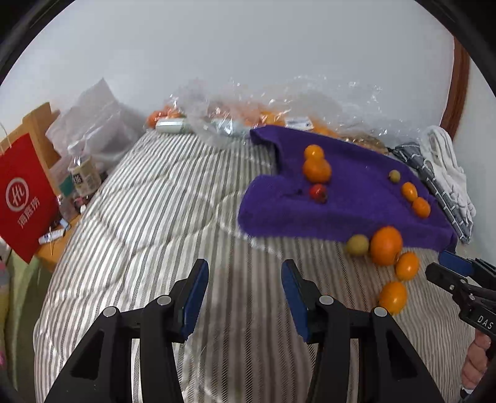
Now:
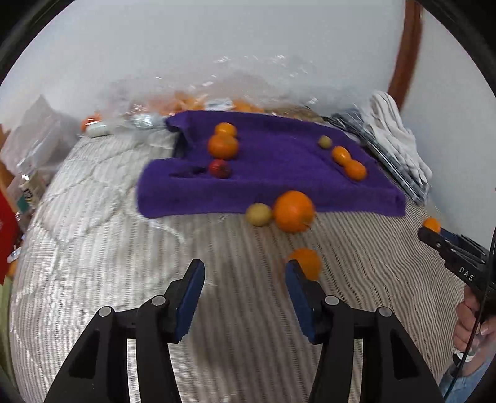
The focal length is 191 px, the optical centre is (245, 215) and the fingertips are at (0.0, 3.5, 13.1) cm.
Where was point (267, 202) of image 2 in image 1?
[366, 235]
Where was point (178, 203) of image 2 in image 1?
[285, 225]
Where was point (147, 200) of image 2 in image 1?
[251, 217]
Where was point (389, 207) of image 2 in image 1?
[444, 245]
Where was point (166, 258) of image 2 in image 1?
[273, 283]
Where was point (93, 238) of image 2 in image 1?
[178, 248]
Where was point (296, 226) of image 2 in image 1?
[388, 260]
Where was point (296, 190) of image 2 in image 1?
[391, 226]
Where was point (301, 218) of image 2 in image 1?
[394, 253]
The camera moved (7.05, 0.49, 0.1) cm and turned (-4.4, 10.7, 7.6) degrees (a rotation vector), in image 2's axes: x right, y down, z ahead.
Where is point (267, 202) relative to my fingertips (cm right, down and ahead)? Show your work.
Match in image 1: (366, 235)
Lens distortion: too large to triangulate
Depth ≈ 19.3 cm
Right of the camera = (x − centre x) × depth ÷ focal length = (267 − 245) × 19.3 ÷ 191 = 2.2 cm
Down from the camera = (y − centre y) × depth ÷ focal length = (202 − 215) × 19.3 ÷ 191 = -1.3 cm
From the fingertips = (right, down, depth) − fingertips = (2.2, -1.3, 19.3) − (0.0, 3.5, 13.1) = (2.2, -4.8, 6.2) cm
Would closing now pinch that exact spot? no
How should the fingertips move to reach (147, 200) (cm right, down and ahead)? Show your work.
Match in image 1: (251, 217)
Lens distortion: too large to triangulate
Depth ≈ 16.8 cm
Right of the camera ≈ -9.5 cm
Down from the camera ≈ -1.5 cm
From the fingertips = (right, down, depth) − fingertips = (-9.5, -1.5, 16.8) − (0.0, 3.5, 13.1) = (-9.5, -5.0, 3.7) cm
Would closing now pinch that exact spot? no
